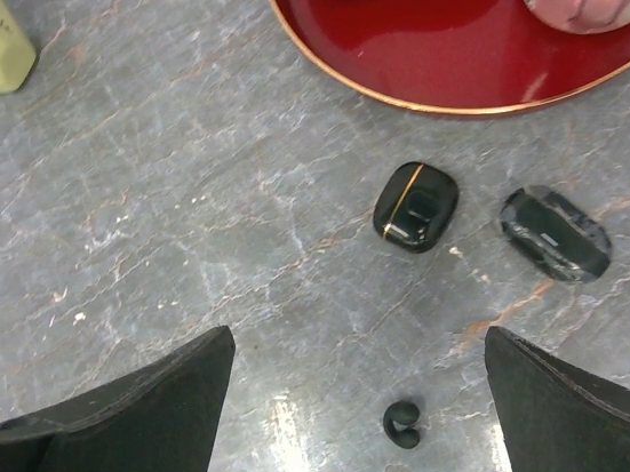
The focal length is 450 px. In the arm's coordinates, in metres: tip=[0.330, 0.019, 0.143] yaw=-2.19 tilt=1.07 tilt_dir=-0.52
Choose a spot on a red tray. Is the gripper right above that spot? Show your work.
Red tray: at (459, 57)
Going straight down, the gripper lands at: (400, 350)
Error right in the picture ≈ 0.045 m
Error up in the picture ≈ 0.189 m
Picture right, in the arm's axes = (cos(yaw), sin(yaw)) = (cos(-2.19), sin(-2.19)) = (-0.580, -0.814)
Picture up, in the arm's axes = (-sin(yaw), cos(yaw)) = (0.814, -0.580)
Move = error right * picture right + error up * picture up = 0.045 * (-0.580, -0.814) + 0.189 * (0.814, -0.580) = (0.128, -0.146) m
New position = tip + move = (0.330, 0.019) + (0.128, -0.146) = (0.458, -0.127) m
Length of the move = sqrt(0.128^2 + (-0.146)^2) = 0.194 m
Lined up (within 0.02 m)? 0.194 >= 0.02, so no
